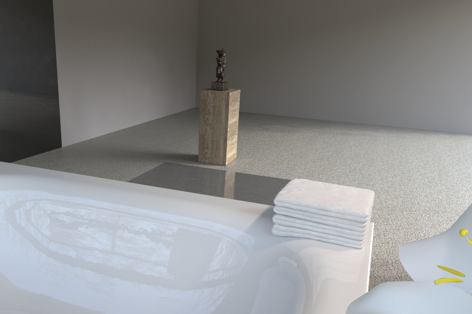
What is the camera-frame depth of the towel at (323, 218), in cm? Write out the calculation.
Opposite edges: (273, 202), (370, 218)
Real size across the view ≈ 36.0 cm
Size in pixels = √((370 − 273)² + (218 − 202)²) = 98 px
Focal length ≈ 450 px
Distance = focal length × real size ÷ size in pixels = 450 × 36.0 ÷ 98 = 165.3 cm
